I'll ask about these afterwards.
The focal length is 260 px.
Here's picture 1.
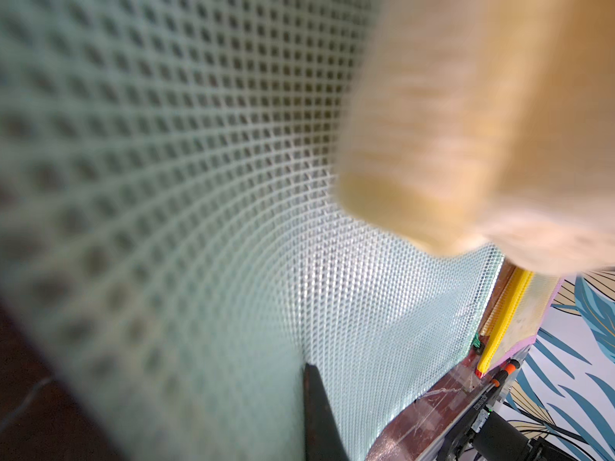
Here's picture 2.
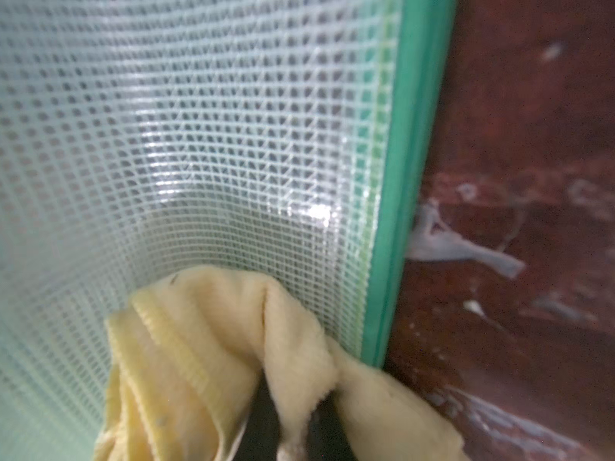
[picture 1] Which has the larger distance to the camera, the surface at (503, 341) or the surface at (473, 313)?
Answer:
The surface at (503, 341)
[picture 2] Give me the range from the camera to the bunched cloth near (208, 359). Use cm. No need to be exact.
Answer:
7 cm
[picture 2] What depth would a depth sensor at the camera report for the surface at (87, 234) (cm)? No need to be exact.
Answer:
8 cm
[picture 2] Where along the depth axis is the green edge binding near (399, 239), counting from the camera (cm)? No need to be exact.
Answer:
6 cm
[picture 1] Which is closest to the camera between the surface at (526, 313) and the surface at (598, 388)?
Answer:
The surface at (526, 313)
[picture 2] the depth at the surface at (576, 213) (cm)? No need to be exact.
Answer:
5 cm
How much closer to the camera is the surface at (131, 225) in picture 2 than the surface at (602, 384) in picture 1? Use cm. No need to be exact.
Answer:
46 cm
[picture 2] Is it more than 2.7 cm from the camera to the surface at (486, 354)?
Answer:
Yes
